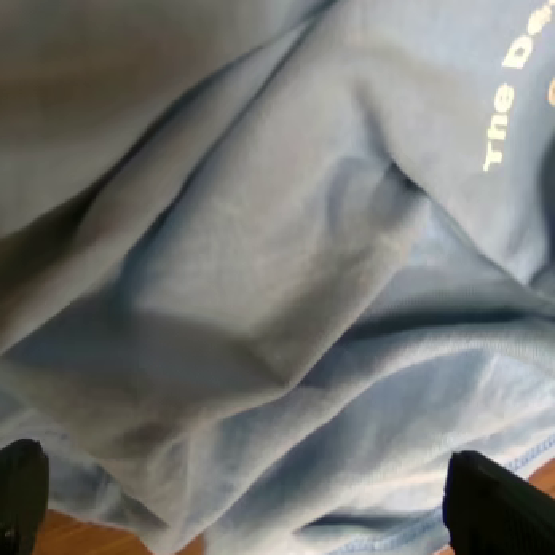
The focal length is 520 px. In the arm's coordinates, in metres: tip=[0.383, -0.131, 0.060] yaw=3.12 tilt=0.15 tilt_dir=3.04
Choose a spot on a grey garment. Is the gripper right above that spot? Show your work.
Grey garment: at (271, 246)
Spot straight below the gripper: (215, 306)
Offset right in the image ≈ 0.016 m
Offset up in the image ≈ 0.018 m
Image right, in the arm's axes = (cos(yaw), sin(yaw)) = (cos(3.12), sin(3.12)) = (-1.000, 0.022)
Image up, in the arm's axes = (-sin(yaw), cos(yaw)) = (-0.022, -1.000)
Move = offset right · image right + offset up · image up = 0.016 · (-1.000, 0.022) + 0.018 · (-0.022, -1.000) = (-0.016, -0.018) m
Target = tip + move = (0.383, -0.131) + (-0.016, -0.018) = (0.367, -0.149) m
Distance to move = √((-0.016)² + (-0.018)²) = 0.024 m
Lined up (within 0.02 m)? 0.024 ≥ 0.02, so no
